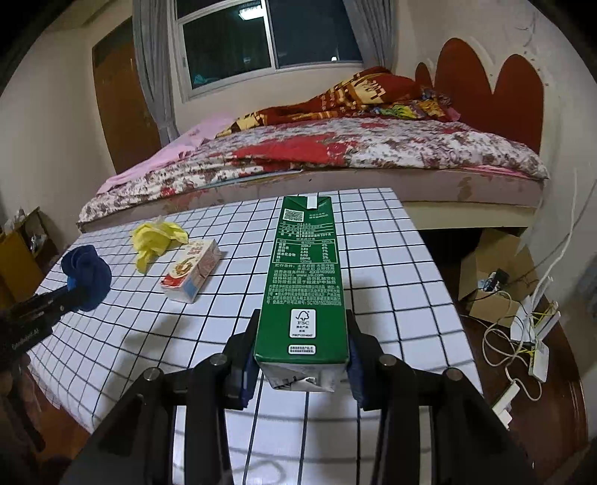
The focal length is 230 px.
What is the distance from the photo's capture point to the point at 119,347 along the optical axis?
0.773ft

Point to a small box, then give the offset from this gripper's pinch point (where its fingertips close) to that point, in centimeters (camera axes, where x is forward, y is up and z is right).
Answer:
(192, 274), offset (16.8, 1.2, -15.4)

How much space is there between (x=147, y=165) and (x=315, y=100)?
1.13 m

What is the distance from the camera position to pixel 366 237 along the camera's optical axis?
344 mm

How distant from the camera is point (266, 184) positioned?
0.55 m

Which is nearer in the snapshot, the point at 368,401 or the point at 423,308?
the point at 368,401

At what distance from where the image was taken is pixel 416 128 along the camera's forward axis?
718 mm

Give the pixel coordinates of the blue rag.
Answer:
[88, 274]

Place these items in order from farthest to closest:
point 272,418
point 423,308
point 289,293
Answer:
point 423,308
point 272,418
point 289,293

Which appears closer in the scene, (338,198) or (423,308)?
(423,308)

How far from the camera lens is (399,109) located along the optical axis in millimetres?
974

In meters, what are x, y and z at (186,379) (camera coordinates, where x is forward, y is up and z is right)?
(0.069, -0.046, -0.043)

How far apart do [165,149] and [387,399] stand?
4.970 ft

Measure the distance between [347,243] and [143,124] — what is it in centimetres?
239.9

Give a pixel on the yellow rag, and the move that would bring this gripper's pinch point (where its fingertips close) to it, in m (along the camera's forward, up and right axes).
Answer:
(159,239), offset (0.260, 0.072, -0.281)

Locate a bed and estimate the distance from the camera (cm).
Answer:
(336, 157), 50.7 cm

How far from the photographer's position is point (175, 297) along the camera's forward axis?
0.948ft

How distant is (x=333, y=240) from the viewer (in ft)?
0.42

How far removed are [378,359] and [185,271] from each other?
293mm

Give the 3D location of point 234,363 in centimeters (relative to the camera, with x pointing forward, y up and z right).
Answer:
(7.5, -3.9, -2.5)

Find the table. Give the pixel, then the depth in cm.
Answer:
(392, 261), 29.4 cm

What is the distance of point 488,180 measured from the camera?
479 millimetres

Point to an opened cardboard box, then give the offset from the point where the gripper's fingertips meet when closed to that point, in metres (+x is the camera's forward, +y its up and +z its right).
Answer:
(493, 272), offset (0.567, -0.028, 0.793)
